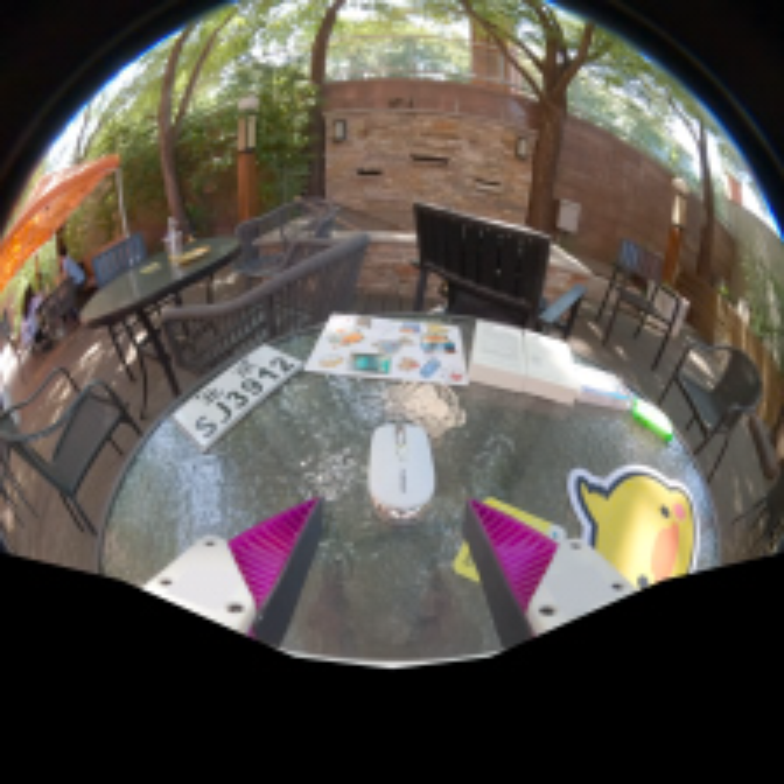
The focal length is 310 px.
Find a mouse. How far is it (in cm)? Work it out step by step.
Location: (400, 477)
Edge pixels: (369, 470), (432, 470)
Span in pixels = 432 - 369 = 63 px
Real span ≈ 5.4 cm
Distance = focal length × real span / span in pixels = 310 × 5.4 / 63 = 26.6 cm
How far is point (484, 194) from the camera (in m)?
3.103
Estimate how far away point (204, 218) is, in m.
3.399
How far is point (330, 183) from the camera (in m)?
3.203
